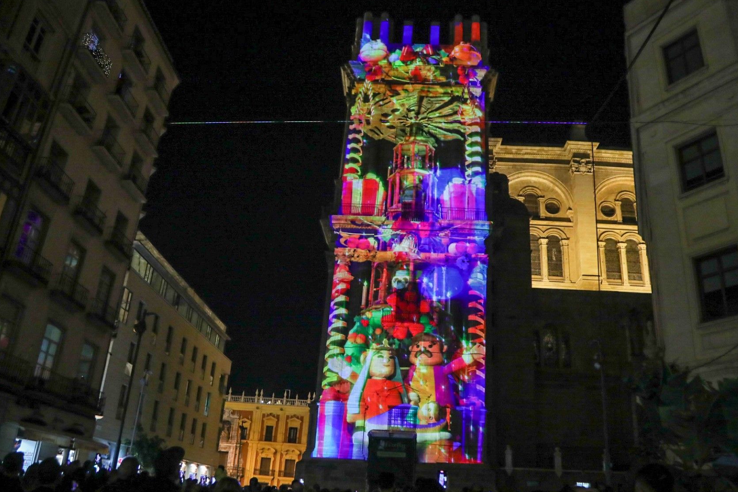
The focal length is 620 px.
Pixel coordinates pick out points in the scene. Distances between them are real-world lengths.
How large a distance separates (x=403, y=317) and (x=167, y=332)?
2574cm

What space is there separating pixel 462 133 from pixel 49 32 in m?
21.8

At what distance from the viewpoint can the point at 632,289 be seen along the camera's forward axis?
147ft

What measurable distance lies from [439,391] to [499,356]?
779cm

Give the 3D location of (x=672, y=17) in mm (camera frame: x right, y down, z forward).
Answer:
(9659, -7267, 19532)

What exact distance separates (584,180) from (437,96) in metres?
17.4

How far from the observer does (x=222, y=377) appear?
63.0 m

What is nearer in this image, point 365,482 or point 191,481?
point 191,481

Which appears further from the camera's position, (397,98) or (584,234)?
(584,234)

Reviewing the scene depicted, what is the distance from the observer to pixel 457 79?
37.1m

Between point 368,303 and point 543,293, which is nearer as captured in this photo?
point 368,303

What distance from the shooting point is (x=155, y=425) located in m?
45.6

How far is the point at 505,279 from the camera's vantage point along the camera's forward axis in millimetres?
38912

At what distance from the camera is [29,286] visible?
22.7 metres

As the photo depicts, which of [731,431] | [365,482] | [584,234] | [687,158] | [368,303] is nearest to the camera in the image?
[731,431]

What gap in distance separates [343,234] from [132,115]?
11.8m

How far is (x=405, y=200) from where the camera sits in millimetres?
34042

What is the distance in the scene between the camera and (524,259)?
39701 millimetres

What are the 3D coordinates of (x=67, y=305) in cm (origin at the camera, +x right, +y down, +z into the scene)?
(-1202, 238, 2518)

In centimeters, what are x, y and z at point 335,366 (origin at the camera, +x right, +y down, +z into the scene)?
(-160, 593, 3037)

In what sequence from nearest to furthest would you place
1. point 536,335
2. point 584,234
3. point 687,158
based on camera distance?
1. point 687,158
2. point 536,335
3. point 584,234

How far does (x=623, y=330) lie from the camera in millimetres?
38436

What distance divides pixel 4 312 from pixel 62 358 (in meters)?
4.03
